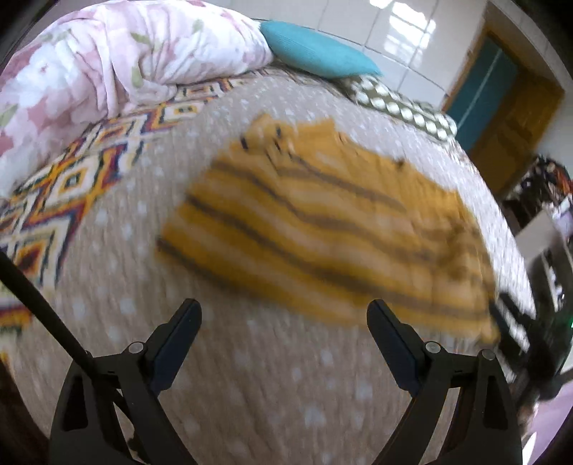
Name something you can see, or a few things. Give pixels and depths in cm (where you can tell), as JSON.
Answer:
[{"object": "door", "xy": [501, 118]}, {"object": "green patterned bolster", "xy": [405, 107], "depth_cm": 54.0}, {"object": "colourful geometric blanket", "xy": [54, 193]}, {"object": "pink floral duvet", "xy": [107, 64]}, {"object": "teal pillow", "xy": [315, 50]}]

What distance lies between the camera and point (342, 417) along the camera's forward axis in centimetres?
11.8

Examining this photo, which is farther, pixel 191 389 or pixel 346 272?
pixel 346 272

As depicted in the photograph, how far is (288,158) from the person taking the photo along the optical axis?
0.227 metres

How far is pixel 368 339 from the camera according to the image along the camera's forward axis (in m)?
0.159

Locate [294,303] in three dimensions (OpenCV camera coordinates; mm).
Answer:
(7, 46, 155)

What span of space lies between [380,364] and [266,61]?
830 millimetres

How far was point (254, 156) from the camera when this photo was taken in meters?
0.194

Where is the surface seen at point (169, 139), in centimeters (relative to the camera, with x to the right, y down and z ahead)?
(-15.8, -13.7, 25.0)

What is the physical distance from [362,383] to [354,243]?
117 millimetres

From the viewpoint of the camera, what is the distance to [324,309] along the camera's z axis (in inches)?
6.18

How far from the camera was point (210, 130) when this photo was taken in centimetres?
28.2

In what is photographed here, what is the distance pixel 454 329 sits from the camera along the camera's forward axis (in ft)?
0.536

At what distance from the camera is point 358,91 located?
53.8 centimetres

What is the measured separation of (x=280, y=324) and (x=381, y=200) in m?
0.176

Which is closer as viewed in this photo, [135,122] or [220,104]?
[135,122]

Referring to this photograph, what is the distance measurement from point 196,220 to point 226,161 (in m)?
0.066

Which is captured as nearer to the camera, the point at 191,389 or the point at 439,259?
the point at 191,389
